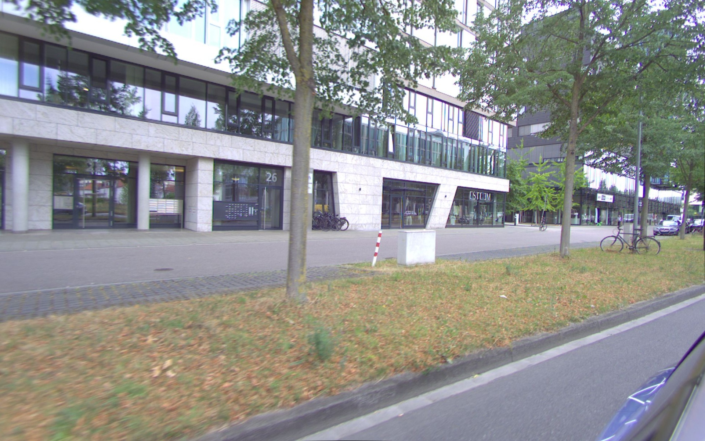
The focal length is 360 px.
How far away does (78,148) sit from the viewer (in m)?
15.8

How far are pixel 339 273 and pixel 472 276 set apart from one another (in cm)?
283

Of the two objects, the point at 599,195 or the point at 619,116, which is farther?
the point at 599,195

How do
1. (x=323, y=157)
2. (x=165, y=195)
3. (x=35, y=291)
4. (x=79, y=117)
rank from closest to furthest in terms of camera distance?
(x=35, y=291), (x=79, y=117), (x=165, y=195), (x=323, y=157)

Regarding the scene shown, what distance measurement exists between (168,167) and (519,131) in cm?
5125

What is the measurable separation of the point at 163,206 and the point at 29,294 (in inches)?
504

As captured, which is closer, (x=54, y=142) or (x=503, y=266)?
(x=503, y=266)

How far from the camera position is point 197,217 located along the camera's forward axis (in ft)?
56.4

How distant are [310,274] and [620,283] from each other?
243 inches

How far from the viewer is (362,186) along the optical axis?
76.3 feet

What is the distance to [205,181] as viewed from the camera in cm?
1734

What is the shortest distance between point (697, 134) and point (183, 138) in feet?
78.5

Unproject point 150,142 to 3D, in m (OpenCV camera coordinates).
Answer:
(-8.42, -3.03, 15.56)

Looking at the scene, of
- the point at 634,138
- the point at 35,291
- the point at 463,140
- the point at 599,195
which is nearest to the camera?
the point at 35,291

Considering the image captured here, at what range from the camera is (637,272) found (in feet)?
28.1

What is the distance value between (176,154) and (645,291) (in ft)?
57.5

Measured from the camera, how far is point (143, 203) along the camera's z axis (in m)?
16.1

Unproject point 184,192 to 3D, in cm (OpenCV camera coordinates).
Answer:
(-839, -119, 1873)

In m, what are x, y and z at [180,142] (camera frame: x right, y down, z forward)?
(-7.47, -3.20, 16.30)

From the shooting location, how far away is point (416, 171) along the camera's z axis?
86.8ft

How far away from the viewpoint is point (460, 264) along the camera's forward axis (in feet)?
31.3

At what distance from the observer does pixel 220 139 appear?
17444 millimetres

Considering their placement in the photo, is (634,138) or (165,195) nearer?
(634,138)
